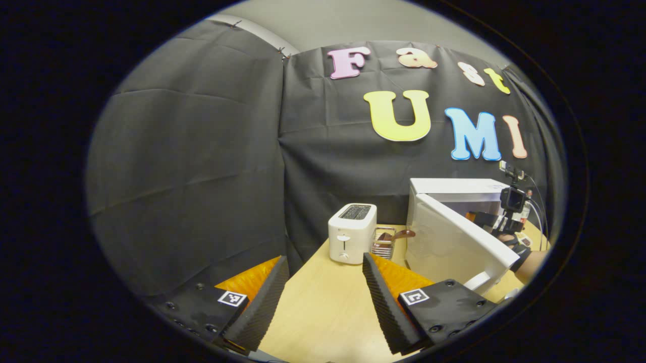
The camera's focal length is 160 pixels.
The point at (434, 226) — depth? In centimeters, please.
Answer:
approx. 30.3cm
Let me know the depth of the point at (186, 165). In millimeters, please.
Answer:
approx. 422mm
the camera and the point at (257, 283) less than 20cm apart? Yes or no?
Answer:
yes
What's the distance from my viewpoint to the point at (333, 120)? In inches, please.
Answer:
approx. 31.1in
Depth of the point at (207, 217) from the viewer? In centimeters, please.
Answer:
approx. 49.4cm
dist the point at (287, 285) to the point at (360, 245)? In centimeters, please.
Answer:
approx. 27.0cm
